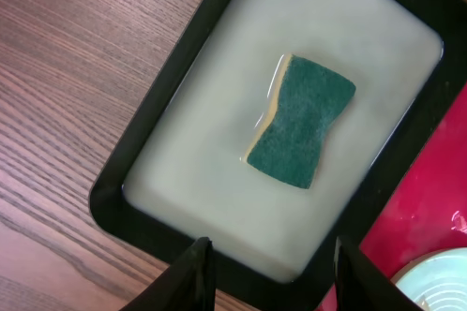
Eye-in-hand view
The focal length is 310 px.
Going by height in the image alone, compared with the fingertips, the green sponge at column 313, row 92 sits higher.
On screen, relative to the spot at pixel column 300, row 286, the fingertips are higher.
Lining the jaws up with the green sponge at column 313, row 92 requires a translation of 28 millimeters to the right and 10 millimeters up.
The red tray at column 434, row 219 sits 233 millimeters from the gripper's fingertips.
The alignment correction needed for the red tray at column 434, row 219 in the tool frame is 145 millimeters to the right and 109 millimeters down.
